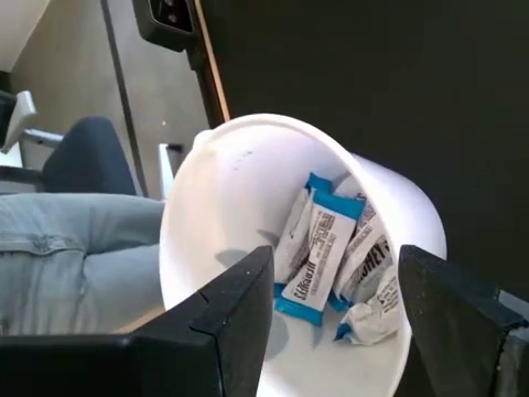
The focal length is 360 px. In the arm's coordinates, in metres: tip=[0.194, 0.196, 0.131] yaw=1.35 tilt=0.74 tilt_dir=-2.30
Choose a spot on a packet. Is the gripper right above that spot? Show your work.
Packet: pixel (302, 301)
Spot straight below the gripper: (466, 225)
Offset right in the picture ≈ -0.080 m
Offset up in the picture ≈ -0.049 m
Picture right, in the arm's axes = (cos(yaw), sin(yaw)) = (cos(1.35), sin(1.35)) = (0.219, 0.976)
Picture up, in the arm's axes = (-sin(yaw), cos(yaw)) = (-0.976, 0.219)
Move = offset right * picture right + offset up * picture up = -0.080 * (0.219, 0.976) + (-0.049) * (-0.976, 0.219) = (0.030, -0.089) m
Target = tip + move = (0.194, 0.196) + (0.030, -0.089) = (0.224, 0.107) m
Length of the move = sqrt(0.030^2 + (-0.089)^2) = 0.094 m
Lined up (within 0.02 m)? 0.094 >= 0.02, so no
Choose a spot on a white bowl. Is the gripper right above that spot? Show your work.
White bowl: pixel (250, 161)
Spot straight below the gripper: (466, 225)
Offset right in the picture ≈ -0.088 m
Offset up in the picture ≈ 0.037 m
Picture right, in the arm's axes = (cos(yaw), sin(yaw)) = (cos(1.35), sin(1.35)) = (0.219, 0.976)
Picture up, in the arm's axes = (-sin(yaw), cos(yaw)) = (-0.976, 0.219)
Move = offset right * picture right + offset up * picture up = -0.088 * (0.219, 0.976) + 0.037 * (-0.976, 0.219) = (-0.055, -0.078) m
Target = tip + move = (0.194, 0.196) + (-0.055, -0.078) = (0.139, 0.118) m
Length of the move = sqrt((-0.055)^2 + (-0.078)^2) = 0.095 m
Lined up (within 0.02 m)? 0.095 >= 0.02, so no
